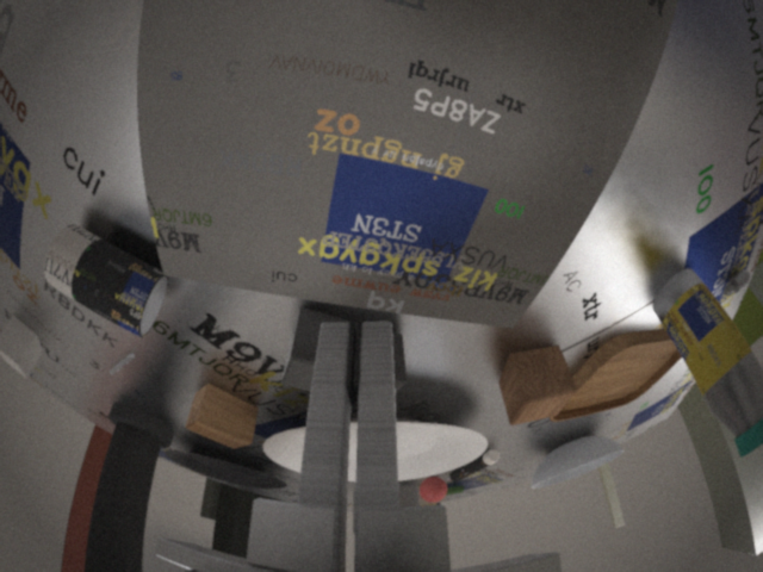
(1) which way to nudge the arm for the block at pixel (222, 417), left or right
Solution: left
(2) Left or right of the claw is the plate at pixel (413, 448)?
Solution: right
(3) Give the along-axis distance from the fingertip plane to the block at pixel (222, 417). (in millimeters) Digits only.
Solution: 6
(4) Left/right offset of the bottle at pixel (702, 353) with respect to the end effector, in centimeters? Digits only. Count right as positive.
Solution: 19.7
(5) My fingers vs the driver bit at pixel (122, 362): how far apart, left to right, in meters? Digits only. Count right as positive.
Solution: -0.198
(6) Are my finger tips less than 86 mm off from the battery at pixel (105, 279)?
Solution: No
